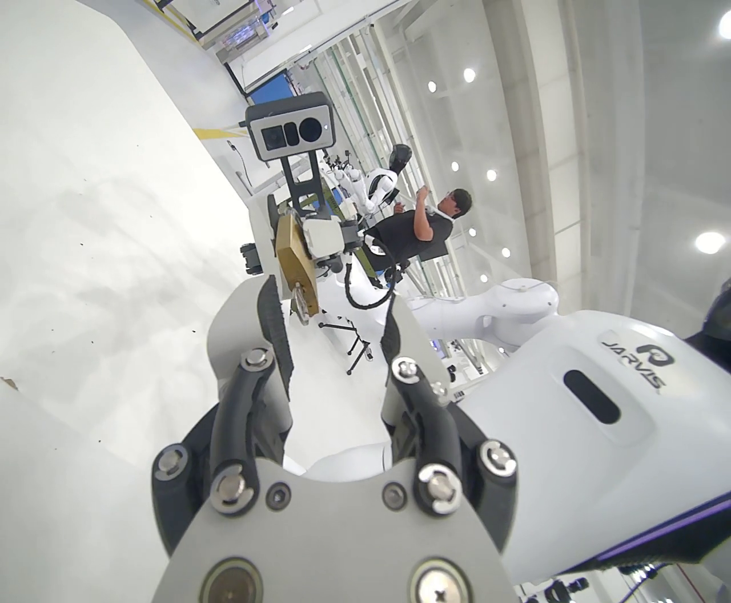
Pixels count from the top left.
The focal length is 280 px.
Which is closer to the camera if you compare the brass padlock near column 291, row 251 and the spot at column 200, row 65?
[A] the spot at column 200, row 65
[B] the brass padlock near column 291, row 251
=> B
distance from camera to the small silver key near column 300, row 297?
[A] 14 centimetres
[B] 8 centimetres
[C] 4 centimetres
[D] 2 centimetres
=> A
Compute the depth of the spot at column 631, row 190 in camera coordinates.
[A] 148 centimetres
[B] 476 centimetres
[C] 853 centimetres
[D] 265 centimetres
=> D
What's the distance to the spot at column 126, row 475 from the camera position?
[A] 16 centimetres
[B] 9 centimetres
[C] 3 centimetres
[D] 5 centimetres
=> A
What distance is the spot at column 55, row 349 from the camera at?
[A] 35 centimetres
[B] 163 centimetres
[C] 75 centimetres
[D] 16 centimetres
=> D
